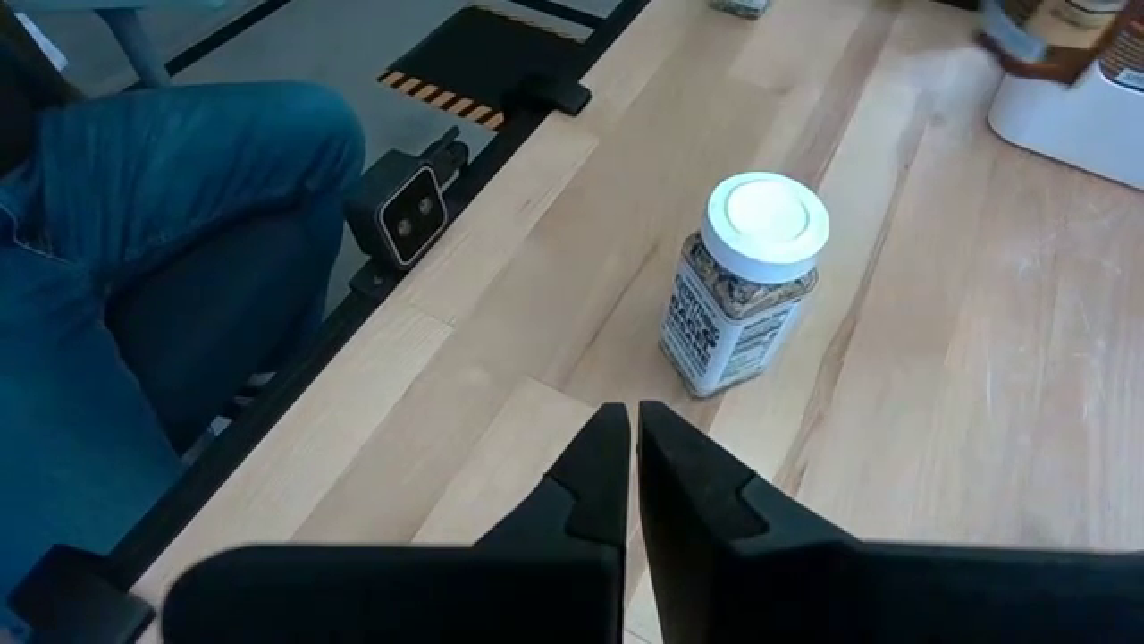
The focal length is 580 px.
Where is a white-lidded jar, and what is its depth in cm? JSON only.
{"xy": [744, 276], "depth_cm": 20.7}
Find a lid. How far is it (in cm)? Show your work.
Location: (764, 231)
Edges: (708, 201), (817, 252)
Apparent size = sqrt((817 - 708)^2 + (252 - 201)^2) = 120 px
Real size: about 4.2 cm
Distance from the camera = focal length * real size / apparent size = 580 * 4.2 / 120 = 20.3 cm
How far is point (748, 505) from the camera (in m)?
0.066
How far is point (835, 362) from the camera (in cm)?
29.8
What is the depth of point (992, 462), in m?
0.270
